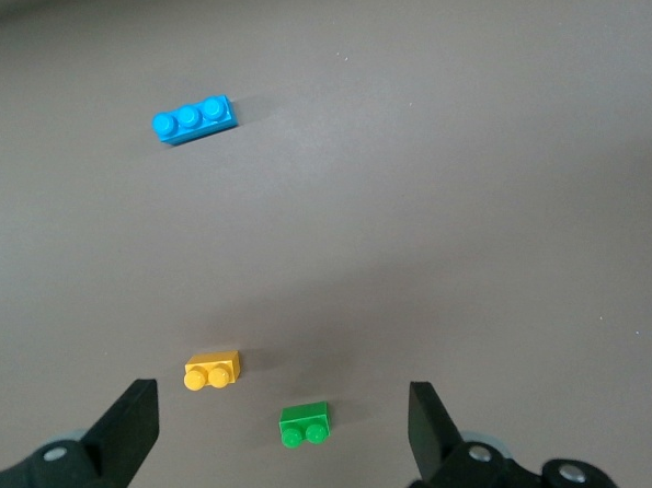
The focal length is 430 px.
Question: how far r the fingers from the small orange-yellow plastic block at (217,370)
In centimetres, please.
Answer: 39.9

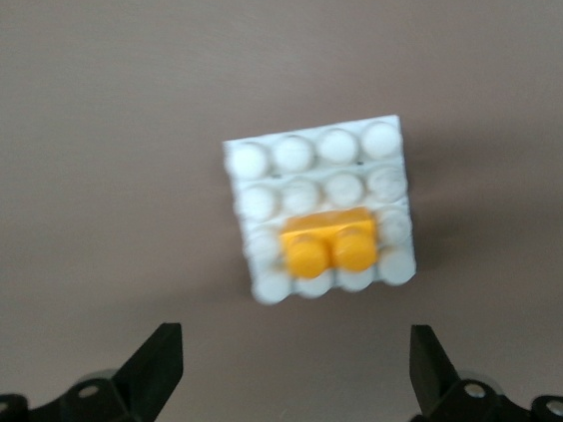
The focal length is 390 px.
Question: how far r the fingers from the small orange-yellow plastic block at (320,241)
In centimetres, please.
Answer: 9.3

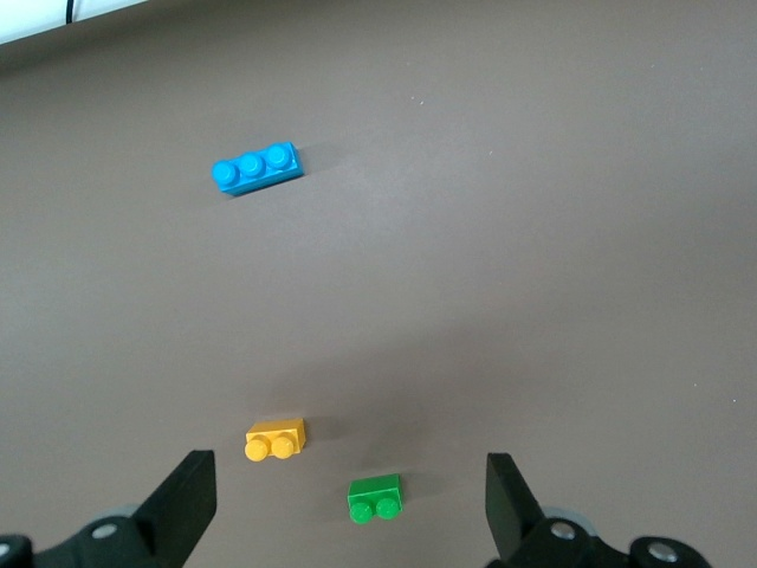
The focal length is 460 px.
Question: how far r the fingers from the small orange-yellow plastic block at (279,438)
In centimetres, please.
Answer: 39.9

